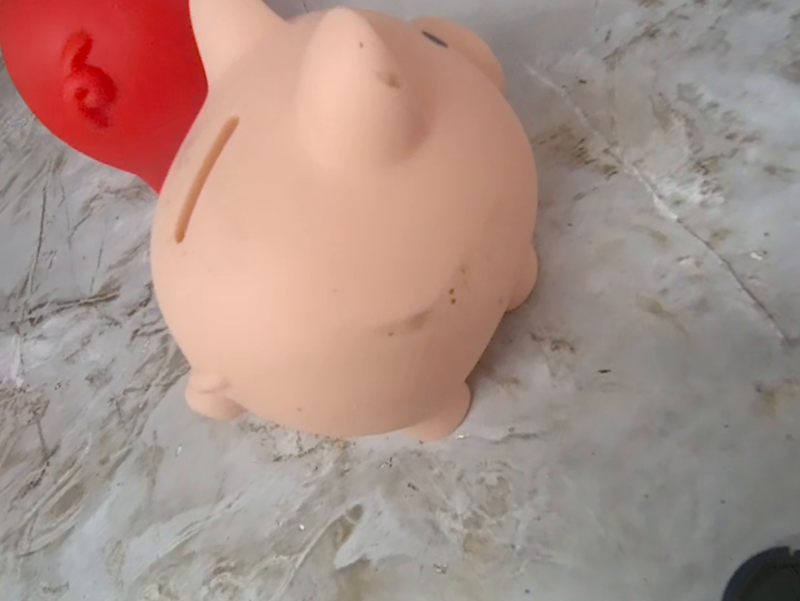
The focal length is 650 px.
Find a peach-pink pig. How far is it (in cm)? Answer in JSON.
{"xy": [347, 207], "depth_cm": 14.7}
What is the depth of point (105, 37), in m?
0.24
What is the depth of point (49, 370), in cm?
34.4
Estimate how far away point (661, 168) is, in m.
0.21
